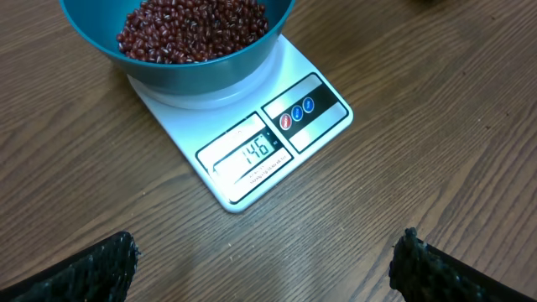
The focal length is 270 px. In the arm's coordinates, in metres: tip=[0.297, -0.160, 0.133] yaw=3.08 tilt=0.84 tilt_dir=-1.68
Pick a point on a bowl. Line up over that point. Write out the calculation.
Bowl: pixel (96, 16)
Spot straight below the gripper: (258, 256)
Offset right in the image ≈ -0.132 m
Offset up in the image ≈ 0.168 m
Image right, in the arm's axes = (cos(yaw), sin(yaw)) = (cos(3.08), sin(3.08)) = (-0.998, 0.062)
Image up, in the arm's axes = (-sin(yaw), cos(yaw)) = (-0.062, -0.998)
Move = offset right · image right + offset up · image up = -0.132 · (-0.998, 0.062) + 0.168 · (-0.062, -0.998) = (0.121, -0.176) m
New position = tip + move = (0.297, -0.160) + (0.121, -0.176) = (0.418, -0.336) m
Length of the move = √(0.121² + (-0.176)²) = 0.214 m
Lined up before the move (within 0.02 m)? 0.214 ≥ 0.02, so no
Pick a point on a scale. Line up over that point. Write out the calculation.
Scale: pixel (248, 129)
Spot straight below the gripper: (258, 256)
Offset right in the image ≈ -0.011 m
Offset up in the image ≈ 0.104 m
Image right, in the arm's axes = (cos(yaw), sin(yaw)) = (cos(3.08), sin(3.08)) = (-0.998, 0.062)
Image up, in the arm's axes = (-sin(yaw), cos(yaw)) = (-0.062, -0.998)
Move = offset right · image right + offset up · image up = -0.011 · (-0.998, 0.062) + 0.104 · (-0.062, -0.998) = (0.005, -0.104) m
New position = tip + move = (0.297, -0.160) + (0.005, -0.104) = (0.302, -0.264) m
Length of the move = √(0.005² + (-0.104)²) = 0.104 m
Lined up before the move (within 0.02 m)? 0.104 ≥ 0.02, so no
